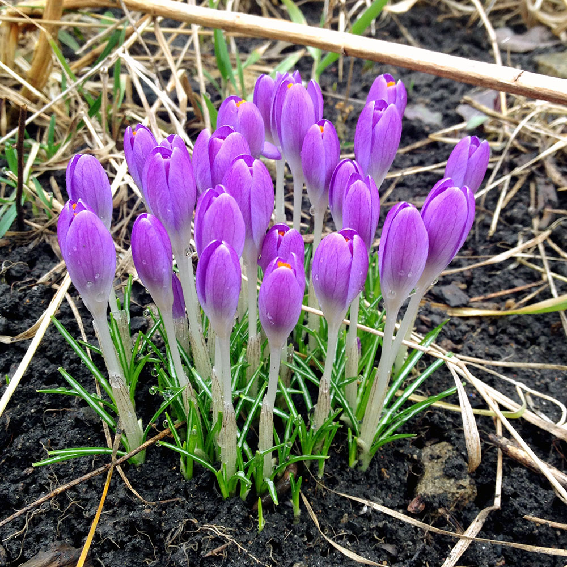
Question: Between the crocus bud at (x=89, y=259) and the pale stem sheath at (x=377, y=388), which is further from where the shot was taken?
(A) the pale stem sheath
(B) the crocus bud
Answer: A

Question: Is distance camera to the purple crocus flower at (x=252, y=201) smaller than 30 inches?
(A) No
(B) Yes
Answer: B

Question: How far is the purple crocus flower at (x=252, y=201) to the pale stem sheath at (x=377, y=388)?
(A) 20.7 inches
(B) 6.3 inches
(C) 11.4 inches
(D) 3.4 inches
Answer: D

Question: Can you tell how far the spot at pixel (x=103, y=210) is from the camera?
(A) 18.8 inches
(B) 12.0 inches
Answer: B

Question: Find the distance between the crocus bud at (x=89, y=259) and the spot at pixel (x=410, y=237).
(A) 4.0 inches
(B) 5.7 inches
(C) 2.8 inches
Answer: A

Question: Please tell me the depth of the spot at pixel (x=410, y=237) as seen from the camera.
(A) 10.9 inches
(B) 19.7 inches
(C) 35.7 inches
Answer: A

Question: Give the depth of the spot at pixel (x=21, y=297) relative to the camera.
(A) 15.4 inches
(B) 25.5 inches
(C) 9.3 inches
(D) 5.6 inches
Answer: A

